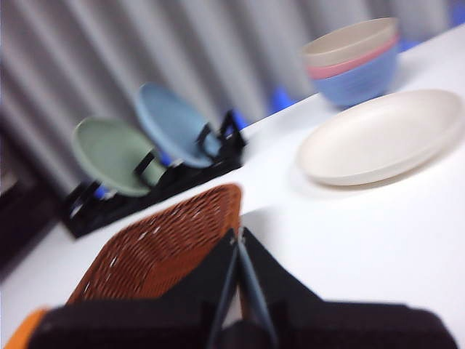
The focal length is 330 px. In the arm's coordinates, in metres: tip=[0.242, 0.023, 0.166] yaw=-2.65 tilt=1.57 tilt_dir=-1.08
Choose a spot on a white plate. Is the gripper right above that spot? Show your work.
White plate: pixel (381, 136)
Going straight down, the gripper lands: below the image
Offset right in the image ≈ 0.156 m
Offset up in the image ≈ 0.318 m
Image right, in the arm's axes = (cos(yaw), sin(yaw)) = (cos(-2.65), sin(-2.65)) = (-0.882, -0.472)
Image up, in the arm's axes = (-sin(yaw), cos(yaw)) = (0.472, -0.882)
Move = offset right × image right + offset up × image up = 0.156 × (-0.882, -0.472) + 0.318 × (0.472, -0.882) = (0.013, -0.354) m
Goal = tip + move = (0.242, 0.023) + (0.013, -0.354) = (0.255, -0.331) m
Distance to move = √(0.013² + (-0.354)²) = 0.354 m
Lined up (within 0.02 m)? 0.354 ≥ 0.02, so no
